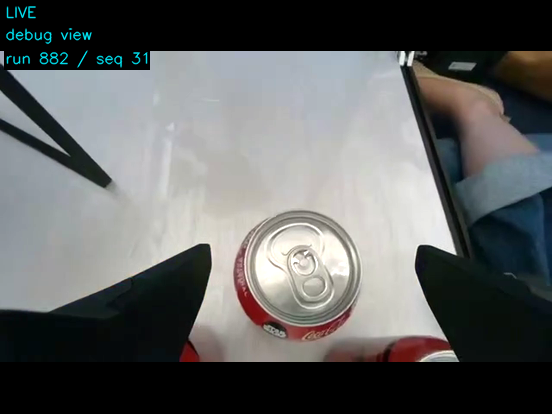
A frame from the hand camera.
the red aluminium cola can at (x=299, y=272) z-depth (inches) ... 5
